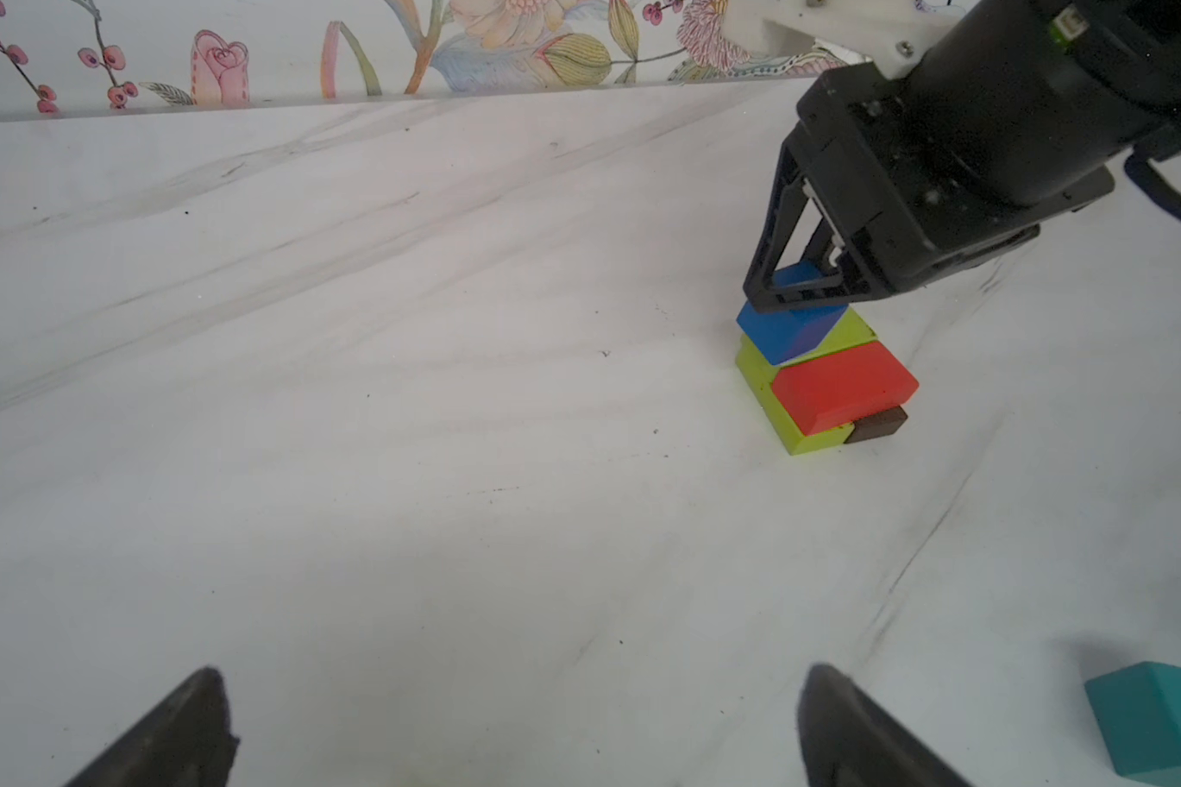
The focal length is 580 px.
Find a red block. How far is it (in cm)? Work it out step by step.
Position in the image: (844, 387)
Opposite edges: (782, 405), (905, 369)
Size in pixels = sqrt((905 - 782)**2 + (405 - 369)**2) = 128 px
Actual size ~ 6.4 cm
Depth = focal length * actual size / size in pixels = 580 * 6.4 / 128 = 29.0 cm
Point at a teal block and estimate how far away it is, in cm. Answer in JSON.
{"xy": [1177, 718], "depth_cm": 19.6}
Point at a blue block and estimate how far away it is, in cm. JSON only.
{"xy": [786, 333], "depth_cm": 27.7}
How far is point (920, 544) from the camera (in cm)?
26.3
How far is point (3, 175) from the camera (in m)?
0.406
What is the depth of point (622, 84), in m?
0.564
